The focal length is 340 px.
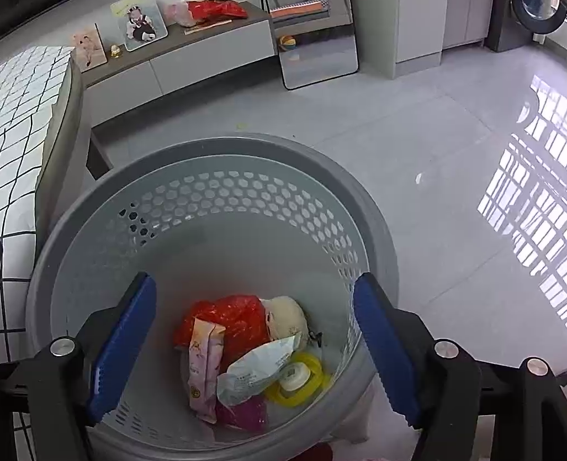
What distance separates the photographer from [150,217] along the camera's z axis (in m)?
0.31

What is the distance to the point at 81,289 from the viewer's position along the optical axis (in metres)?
0.25

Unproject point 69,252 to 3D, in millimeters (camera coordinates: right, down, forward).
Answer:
(-175, 21, 240)

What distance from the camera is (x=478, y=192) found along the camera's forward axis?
107.1 centimetres

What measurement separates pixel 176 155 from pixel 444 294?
859 mm

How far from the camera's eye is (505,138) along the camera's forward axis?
47.47 inches

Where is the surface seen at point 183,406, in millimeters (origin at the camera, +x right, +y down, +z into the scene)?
(-115, 215, 359)

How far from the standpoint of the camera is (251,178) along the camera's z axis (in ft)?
0.99

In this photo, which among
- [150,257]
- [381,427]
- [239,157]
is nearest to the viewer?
[239,157]

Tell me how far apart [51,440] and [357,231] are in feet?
0.69

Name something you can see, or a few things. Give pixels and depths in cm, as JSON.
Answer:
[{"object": "grey perforated basket", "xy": [209, 177], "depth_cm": 30.6}, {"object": "pink snack wrapper", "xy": [205, 367], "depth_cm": 33.9}, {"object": "yellow-rimmed cup", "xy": [300, 376], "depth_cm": 36.5}, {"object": "pale torn packet", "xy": [259, 367], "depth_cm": 32.7}, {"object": "red crumpled bag", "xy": [231, 312], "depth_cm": 38.6}]

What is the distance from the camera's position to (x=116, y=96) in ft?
3.94

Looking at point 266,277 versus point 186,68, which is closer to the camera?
point 266,277

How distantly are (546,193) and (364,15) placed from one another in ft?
3.75

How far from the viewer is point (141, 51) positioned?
1184 mm

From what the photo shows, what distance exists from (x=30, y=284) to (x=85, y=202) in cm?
8.6

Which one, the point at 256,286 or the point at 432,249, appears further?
the point at 432,249

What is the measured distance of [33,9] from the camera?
871 mm
